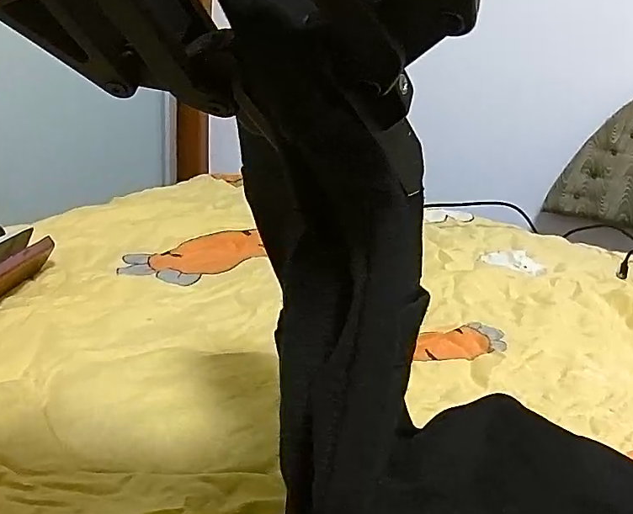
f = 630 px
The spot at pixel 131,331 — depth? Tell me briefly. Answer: Roughly 432 millimeters.
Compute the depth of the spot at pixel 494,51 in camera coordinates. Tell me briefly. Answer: Depth: 1099 millimeters.
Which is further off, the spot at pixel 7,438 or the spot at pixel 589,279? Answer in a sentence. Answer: The spot at pixel 589,279, it's more distant.
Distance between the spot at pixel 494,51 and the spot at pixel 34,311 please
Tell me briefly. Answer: About 947 millimeters apart.
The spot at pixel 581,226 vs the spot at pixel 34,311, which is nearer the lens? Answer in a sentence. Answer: The closer one is the spot at pixel 34,311.
